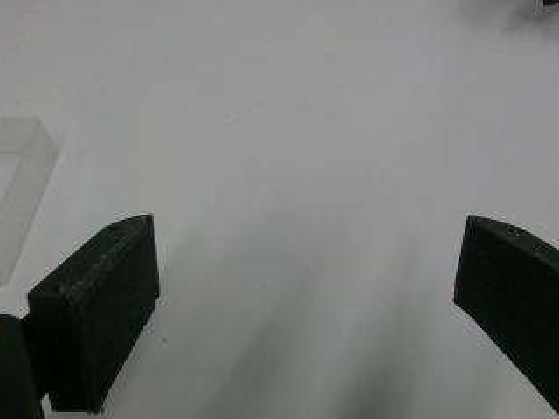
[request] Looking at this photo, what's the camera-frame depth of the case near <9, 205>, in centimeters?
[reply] 15.8 centimeters
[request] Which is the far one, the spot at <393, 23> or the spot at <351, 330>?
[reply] the spot at <393, 23>
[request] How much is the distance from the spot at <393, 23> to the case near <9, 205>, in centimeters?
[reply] 26.0 centimeters
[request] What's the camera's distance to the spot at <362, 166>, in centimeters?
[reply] 18.4 centimeters
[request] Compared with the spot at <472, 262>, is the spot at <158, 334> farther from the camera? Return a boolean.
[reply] true
